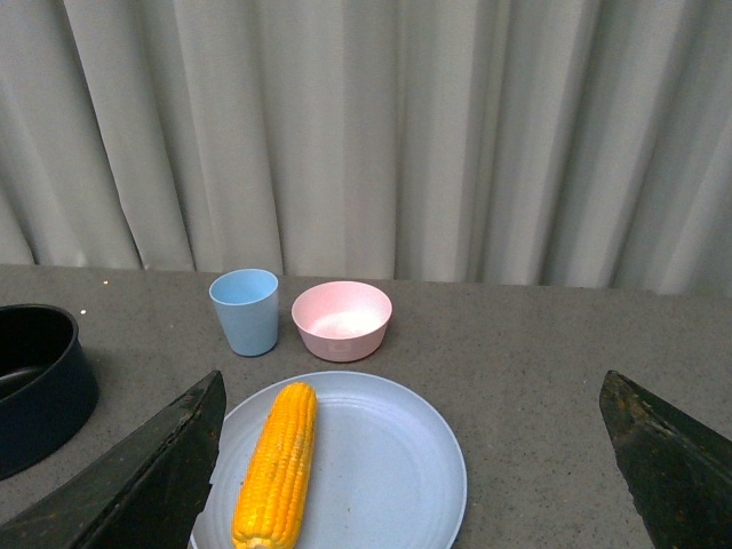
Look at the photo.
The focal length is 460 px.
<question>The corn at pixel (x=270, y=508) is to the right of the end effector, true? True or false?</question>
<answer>False</answer>
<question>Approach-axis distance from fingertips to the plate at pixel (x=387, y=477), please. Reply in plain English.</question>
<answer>The fingertips would draw level with the plate at pixel (x=387, y=477) after a forward move of 7.1 inches.</answer>
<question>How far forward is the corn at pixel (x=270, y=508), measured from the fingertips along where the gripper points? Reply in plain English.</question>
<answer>The forward distance from the fingertips along the tool axis to the corn at pixel (x=270, y=508) is 4.7 inches.</answer>
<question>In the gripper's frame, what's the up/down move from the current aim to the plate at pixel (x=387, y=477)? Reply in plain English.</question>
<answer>In the end effector frame, the vertical misalignment between the approach axis and the plate at pixel (x=387, y=477) is 10.9 inches down.</answer>
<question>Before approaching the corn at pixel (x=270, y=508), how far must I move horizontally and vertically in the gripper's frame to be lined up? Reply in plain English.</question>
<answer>The sideways and vertical offset from the gripper's axis to the corn at pixel (x=270, y=508) is 3.0 inches left and 9.1 inches down.</answer>
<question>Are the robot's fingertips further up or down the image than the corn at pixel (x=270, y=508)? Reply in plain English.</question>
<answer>The robot's fingertips are further up in the image.</answer>
